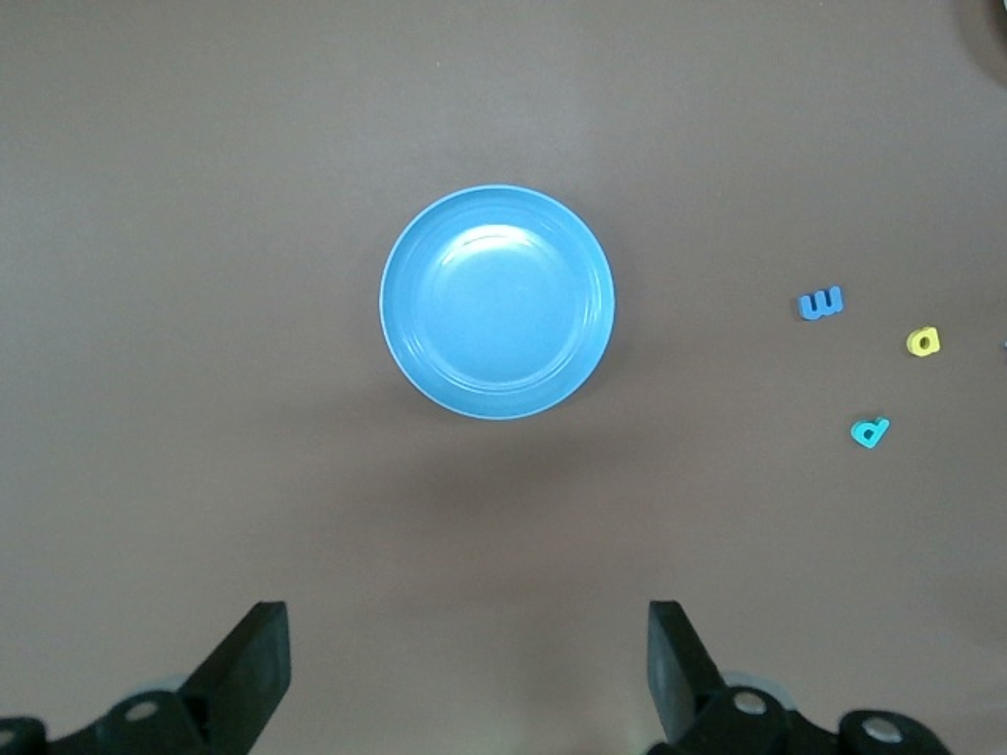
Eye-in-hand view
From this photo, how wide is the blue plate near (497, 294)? 0.197 meters
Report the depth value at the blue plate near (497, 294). 0.531 meters
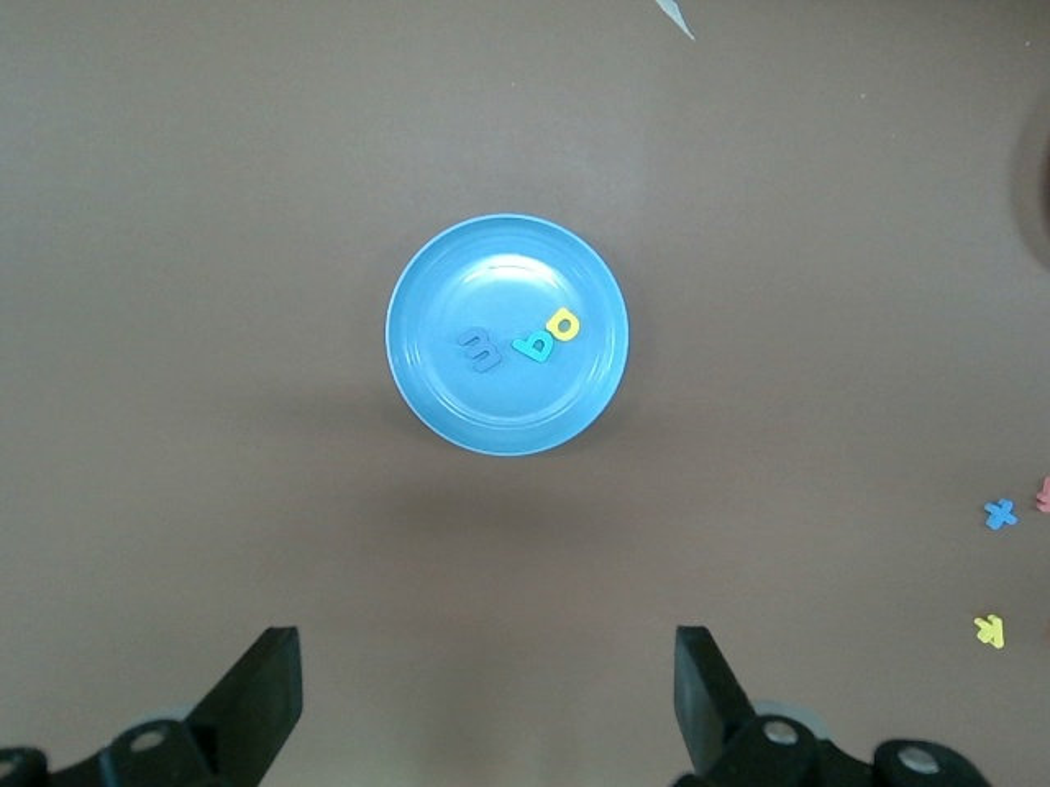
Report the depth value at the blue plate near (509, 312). 0.534 meters
